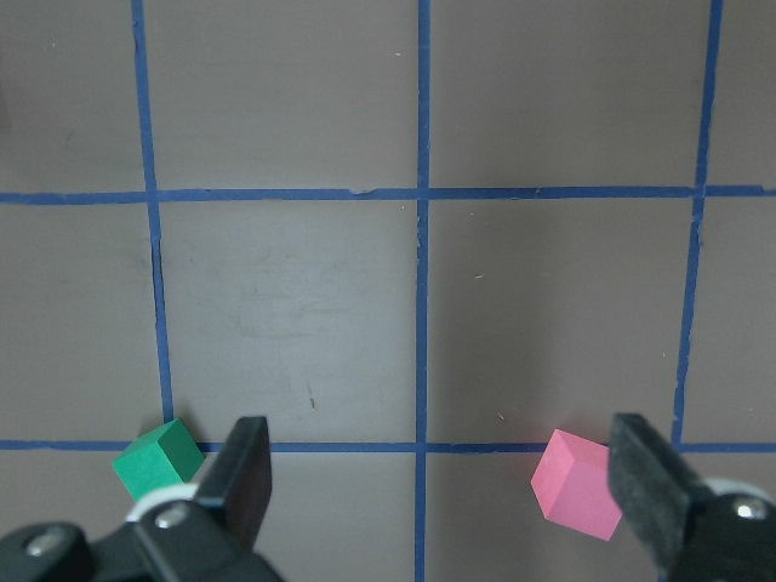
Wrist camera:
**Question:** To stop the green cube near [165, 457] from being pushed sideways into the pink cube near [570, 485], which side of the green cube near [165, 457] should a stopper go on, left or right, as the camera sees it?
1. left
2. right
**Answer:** 2

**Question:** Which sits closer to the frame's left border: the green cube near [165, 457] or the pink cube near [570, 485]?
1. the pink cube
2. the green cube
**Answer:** 2

